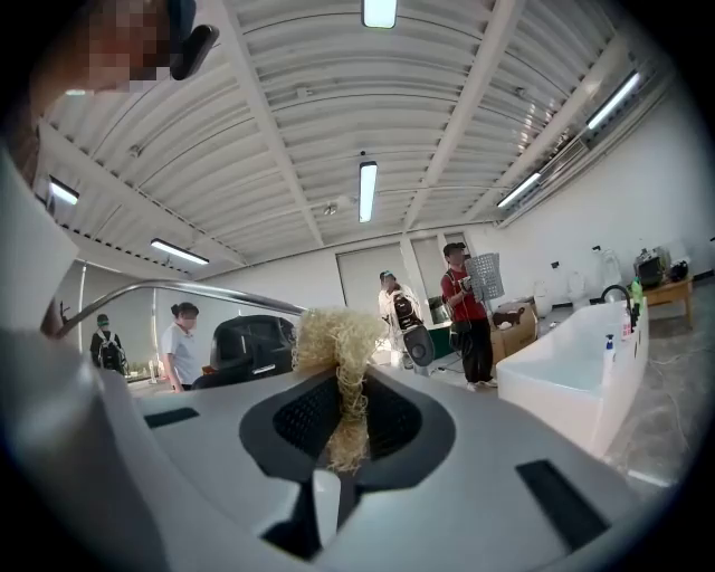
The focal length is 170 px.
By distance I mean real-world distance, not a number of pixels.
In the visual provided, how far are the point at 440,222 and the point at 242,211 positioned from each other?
4036 mm

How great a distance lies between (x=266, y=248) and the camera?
3391mm

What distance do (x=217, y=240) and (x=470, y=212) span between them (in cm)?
535.3

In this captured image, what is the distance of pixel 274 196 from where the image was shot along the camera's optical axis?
2.023 meters

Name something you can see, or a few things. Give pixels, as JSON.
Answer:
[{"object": "straw-coloured scrubber", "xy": [336, 352]}]

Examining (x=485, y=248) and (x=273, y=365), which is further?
(x=485, y=248)

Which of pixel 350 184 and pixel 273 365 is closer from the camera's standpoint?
pixel 273 365

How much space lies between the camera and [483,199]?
9.308 feet

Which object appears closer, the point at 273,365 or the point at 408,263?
the point at 273,365

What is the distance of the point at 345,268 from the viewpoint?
3.637 metres

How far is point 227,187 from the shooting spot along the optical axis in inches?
62.78

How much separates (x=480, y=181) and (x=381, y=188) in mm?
1912

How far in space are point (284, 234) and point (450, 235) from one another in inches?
151.25

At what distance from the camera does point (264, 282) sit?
11.302 ft

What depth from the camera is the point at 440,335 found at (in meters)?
2.683

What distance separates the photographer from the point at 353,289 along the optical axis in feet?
11.608

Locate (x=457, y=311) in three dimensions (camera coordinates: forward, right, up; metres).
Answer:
(1.560, 1.021, -0.305)

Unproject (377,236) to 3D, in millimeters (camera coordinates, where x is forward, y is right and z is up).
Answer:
(3663, 437, 1004)
